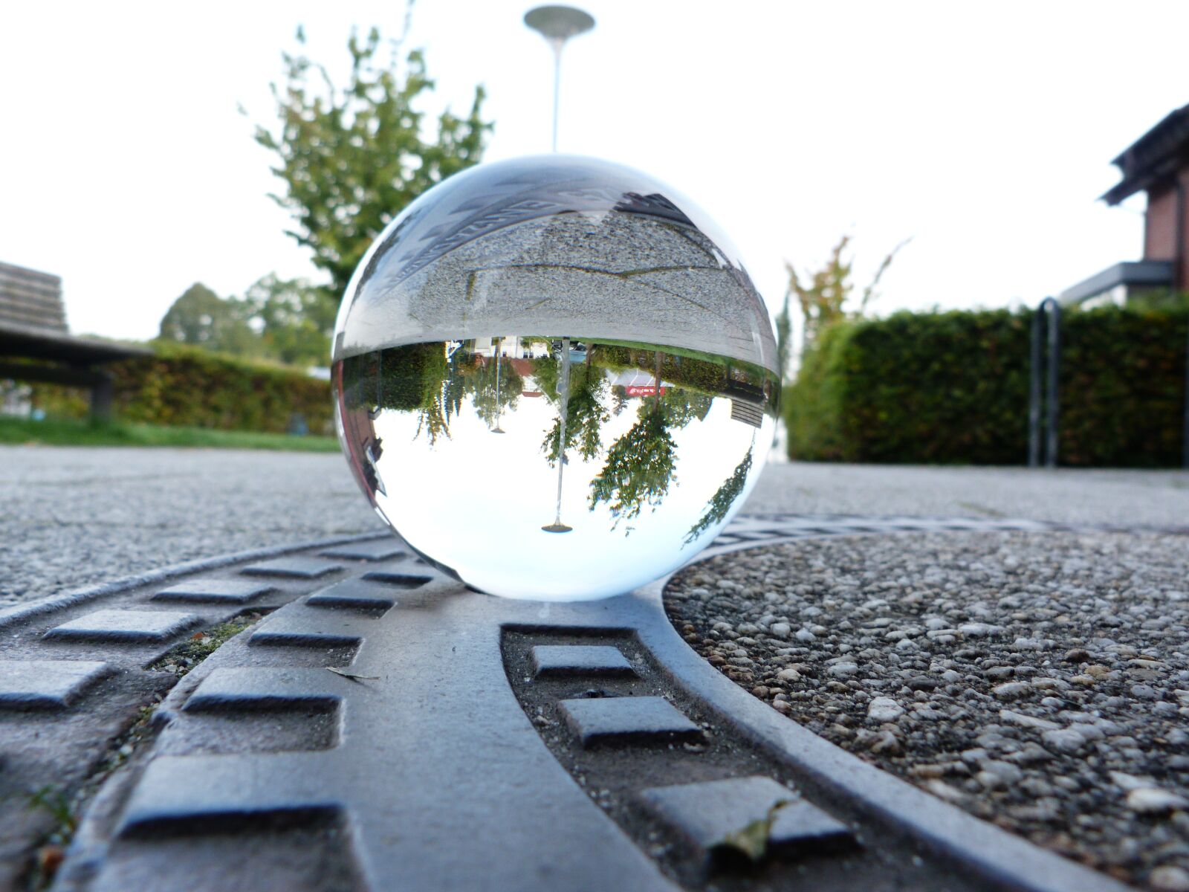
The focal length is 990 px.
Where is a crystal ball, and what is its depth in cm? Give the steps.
Pixel: (553, 377)
Edge pixels: (389, 224), (717, 531)
Size in pixels = sqrt((717 - 389)^2 + (531 - 224)^2) = 449 px
True size: about 8.0 cm
Distance = focal length * true size / size in pixels = 990 * 8.0 / 449 = 17.6 cm
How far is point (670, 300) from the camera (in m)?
0.174
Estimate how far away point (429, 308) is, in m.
0.174
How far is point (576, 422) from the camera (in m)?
0.170
